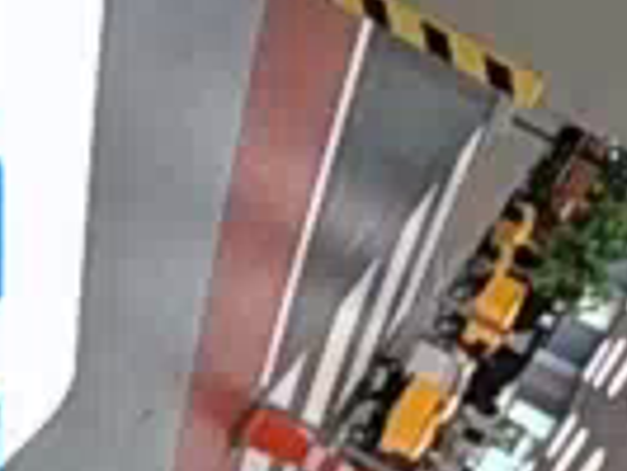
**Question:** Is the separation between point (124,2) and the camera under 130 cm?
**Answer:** no

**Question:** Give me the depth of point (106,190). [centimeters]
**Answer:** It's 263.2 cm away.

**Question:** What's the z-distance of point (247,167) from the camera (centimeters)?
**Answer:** About 350.5 cm.

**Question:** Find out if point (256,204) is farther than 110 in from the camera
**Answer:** yes

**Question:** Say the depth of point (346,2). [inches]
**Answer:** I'd estimate 107.2 in.

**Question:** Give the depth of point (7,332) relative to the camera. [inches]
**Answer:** Maybe 30.3 in.

